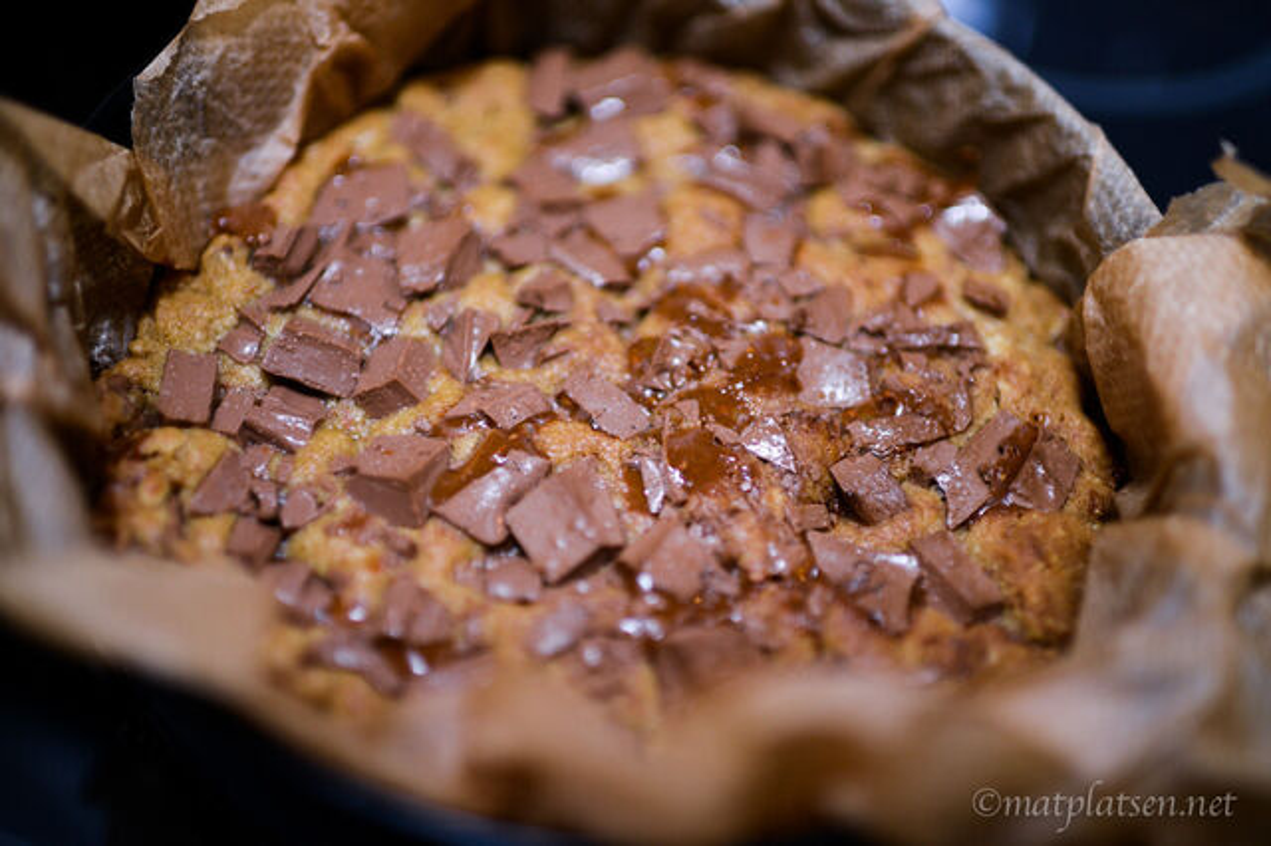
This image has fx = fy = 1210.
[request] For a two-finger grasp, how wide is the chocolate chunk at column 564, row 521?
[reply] 2.0 cm.
